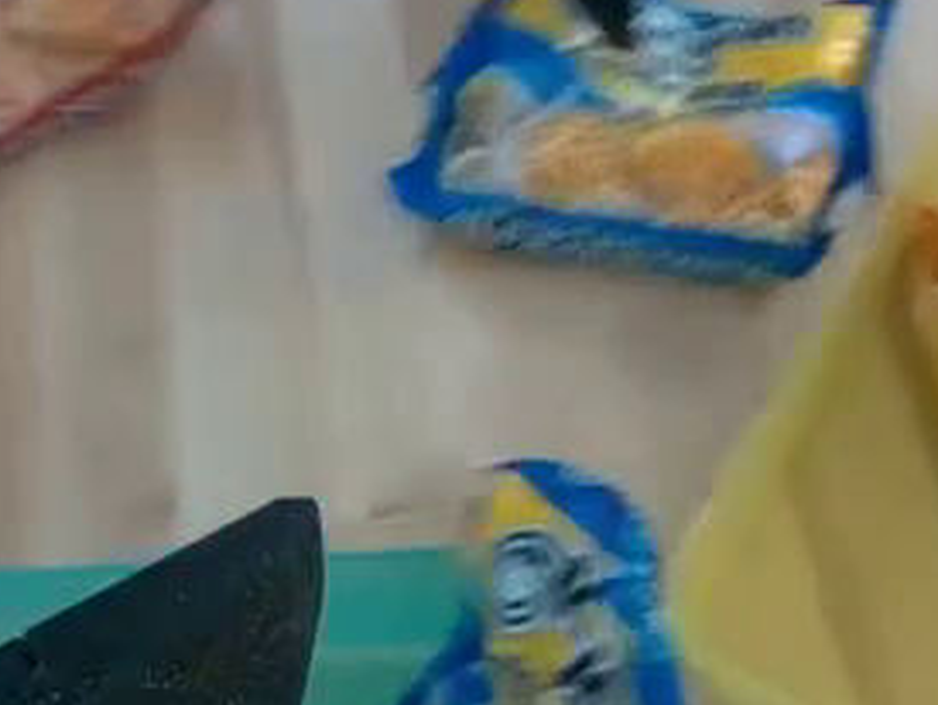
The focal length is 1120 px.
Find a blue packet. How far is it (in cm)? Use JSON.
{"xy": [665, 155], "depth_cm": 32.2}
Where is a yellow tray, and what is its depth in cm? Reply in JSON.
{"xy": [843, 593], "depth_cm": 31.1}
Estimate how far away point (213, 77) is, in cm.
40.3
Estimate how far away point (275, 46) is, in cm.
40.8
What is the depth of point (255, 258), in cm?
36.8
